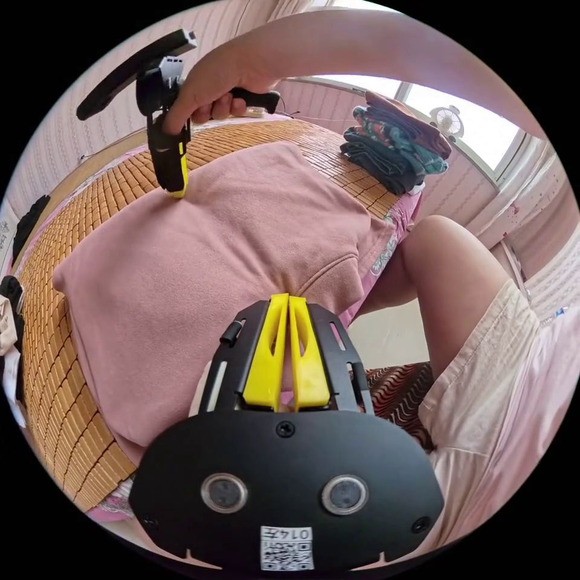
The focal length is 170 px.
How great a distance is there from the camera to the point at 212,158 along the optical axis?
31.7cm

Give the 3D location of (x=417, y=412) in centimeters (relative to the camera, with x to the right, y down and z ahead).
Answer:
(20.7, 19.3, 19.6)

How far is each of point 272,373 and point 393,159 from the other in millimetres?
597

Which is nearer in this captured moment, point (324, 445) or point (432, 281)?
point (324, 445)

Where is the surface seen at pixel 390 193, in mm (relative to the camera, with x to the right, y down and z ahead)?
(285, -299, 391)

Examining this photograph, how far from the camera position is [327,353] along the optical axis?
0.079 m

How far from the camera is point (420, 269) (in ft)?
0.879

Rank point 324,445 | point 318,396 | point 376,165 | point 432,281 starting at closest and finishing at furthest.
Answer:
point 324,445, point 318,396, point 432,281, point 376,165

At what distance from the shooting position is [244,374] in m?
0.068

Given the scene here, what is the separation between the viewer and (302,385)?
6.6 centimetres

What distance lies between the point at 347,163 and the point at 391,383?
63.9 cm

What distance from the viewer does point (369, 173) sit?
1.383 feet

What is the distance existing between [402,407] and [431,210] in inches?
59.83

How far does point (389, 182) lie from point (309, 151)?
265 millimetres

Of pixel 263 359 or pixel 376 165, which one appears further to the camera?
pixel 376 165

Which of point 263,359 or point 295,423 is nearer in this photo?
point 295,423

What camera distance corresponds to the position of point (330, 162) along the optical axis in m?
0.408

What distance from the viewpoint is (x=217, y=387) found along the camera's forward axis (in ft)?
0.203

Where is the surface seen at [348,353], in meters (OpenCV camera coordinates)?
(0.028, 0.028, 0.079)

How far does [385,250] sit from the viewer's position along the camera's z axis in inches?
11.84

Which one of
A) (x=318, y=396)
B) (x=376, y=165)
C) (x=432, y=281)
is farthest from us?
(x=376, y=165)

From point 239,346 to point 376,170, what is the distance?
591 mm

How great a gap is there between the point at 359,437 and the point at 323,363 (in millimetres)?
38
